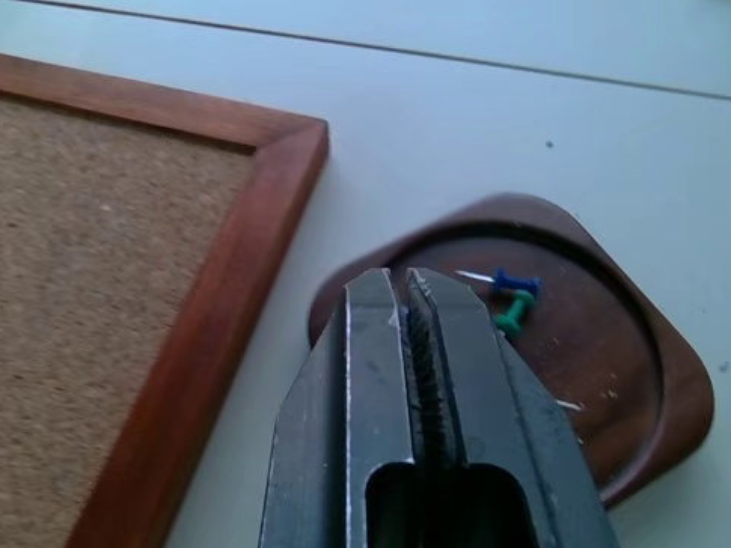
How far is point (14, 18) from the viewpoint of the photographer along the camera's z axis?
233mm

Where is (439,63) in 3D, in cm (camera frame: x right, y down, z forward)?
(2.6, -7.6, 21.3)

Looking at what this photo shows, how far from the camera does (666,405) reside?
14.1 centimetres

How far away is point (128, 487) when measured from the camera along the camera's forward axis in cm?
13.8

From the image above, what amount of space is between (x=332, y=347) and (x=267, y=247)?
10.1 cm

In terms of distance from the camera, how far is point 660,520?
13.5 cm

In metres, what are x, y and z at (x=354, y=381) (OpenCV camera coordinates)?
(-0.001, 0.012, 0.067)

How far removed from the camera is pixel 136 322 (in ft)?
0.536

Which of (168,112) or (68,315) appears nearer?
(68,315)

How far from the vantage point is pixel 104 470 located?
0.141 meters

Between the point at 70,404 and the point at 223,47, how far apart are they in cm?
13.9

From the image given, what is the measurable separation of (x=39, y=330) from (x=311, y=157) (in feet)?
0.314

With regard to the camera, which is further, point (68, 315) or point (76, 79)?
point (76, 79)

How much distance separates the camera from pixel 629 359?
14.8cm

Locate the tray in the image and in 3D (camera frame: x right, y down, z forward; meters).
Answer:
(612, 356), at (0.061, 0.020, 0.149)

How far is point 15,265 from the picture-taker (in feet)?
0.570

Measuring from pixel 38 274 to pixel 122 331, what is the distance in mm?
36

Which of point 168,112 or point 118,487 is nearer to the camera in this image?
point 118,487
